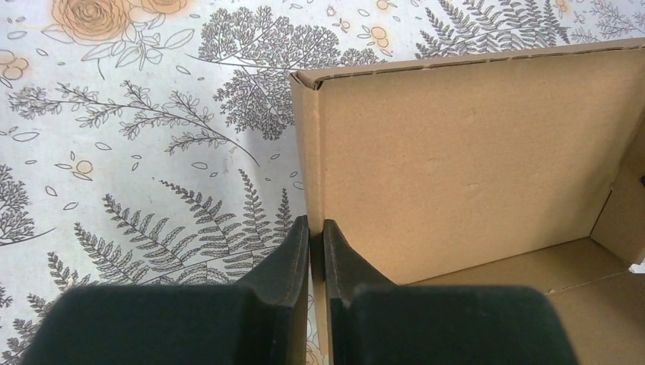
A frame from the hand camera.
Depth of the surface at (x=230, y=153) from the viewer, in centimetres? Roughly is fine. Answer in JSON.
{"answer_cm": 19}
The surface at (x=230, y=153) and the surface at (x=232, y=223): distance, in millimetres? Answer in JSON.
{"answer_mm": 41}
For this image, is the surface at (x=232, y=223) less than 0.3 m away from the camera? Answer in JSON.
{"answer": true}
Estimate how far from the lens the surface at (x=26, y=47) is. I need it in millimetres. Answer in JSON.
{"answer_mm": 176}
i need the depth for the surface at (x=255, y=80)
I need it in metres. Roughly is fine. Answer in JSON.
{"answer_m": 0.20}
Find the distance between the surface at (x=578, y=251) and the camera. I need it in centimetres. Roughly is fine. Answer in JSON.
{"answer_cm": 21}
